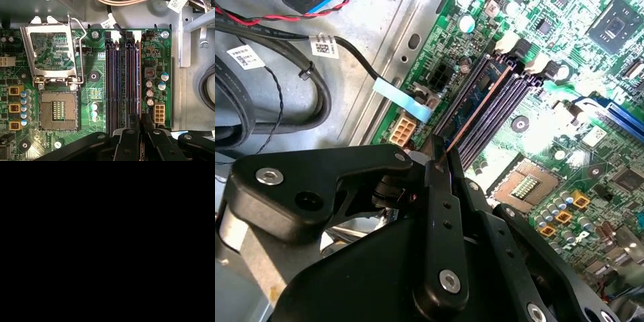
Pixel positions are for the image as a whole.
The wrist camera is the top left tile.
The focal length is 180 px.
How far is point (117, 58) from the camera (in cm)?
18.3
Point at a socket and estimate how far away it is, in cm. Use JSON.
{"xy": [57, 109], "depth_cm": 19.0}
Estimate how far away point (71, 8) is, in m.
0.15
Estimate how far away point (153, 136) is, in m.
0.11
